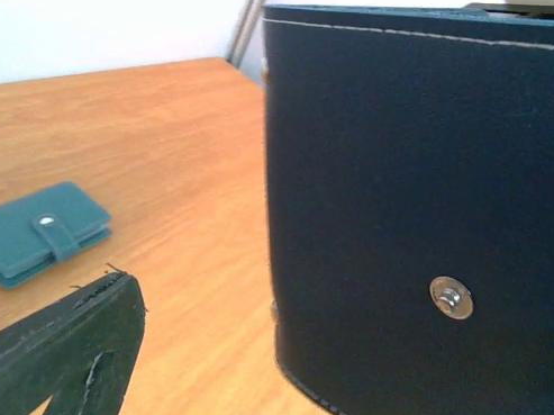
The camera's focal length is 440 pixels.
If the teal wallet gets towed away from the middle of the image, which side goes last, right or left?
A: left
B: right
B: right

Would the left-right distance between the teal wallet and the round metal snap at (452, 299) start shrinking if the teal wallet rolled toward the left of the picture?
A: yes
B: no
B: no

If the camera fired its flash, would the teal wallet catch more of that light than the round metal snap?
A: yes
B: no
B: no

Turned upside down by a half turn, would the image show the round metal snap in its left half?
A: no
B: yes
B: yes

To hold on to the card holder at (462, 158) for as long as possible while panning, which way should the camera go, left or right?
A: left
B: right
B: right

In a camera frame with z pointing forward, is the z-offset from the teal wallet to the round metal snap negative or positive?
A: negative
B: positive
A: negative

